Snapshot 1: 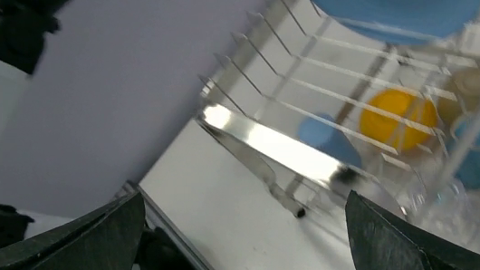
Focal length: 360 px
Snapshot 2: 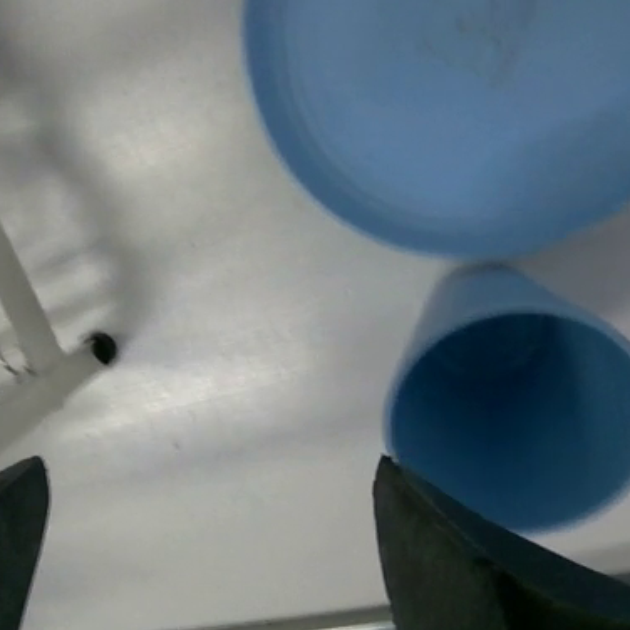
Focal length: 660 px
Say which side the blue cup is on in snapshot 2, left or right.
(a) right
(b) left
(a) right
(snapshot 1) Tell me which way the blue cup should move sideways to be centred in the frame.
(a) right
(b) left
(b) left
